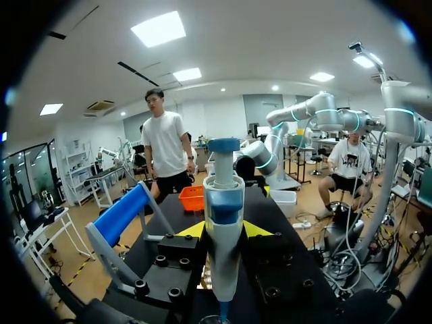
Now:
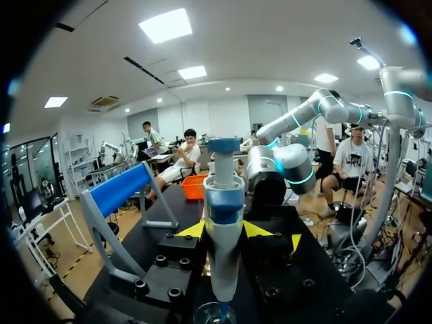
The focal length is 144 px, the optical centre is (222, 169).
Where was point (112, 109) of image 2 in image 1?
[108, 113]
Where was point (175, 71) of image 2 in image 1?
[170, 73]
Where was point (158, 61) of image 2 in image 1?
[152, 65]
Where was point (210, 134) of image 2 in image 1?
[206, 136]
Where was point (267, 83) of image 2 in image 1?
[263, 83]
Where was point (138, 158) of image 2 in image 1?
[135, 162]
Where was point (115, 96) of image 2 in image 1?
[110, 101]
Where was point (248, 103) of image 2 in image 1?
[243, 103]
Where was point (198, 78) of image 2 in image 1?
[193, 80]
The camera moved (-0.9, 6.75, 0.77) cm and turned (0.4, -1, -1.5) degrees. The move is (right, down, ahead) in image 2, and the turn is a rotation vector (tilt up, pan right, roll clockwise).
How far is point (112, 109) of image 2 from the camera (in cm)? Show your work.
Match in image 1: (108, 113)
Lens distortion: too large to triangulate
Depth by eye: about 340.7 cm
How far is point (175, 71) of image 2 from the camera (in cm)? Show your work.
Match in image 1: (170, 73)
Lens distortion: too large to triangulate
Depth by eye: about 255.3 cm
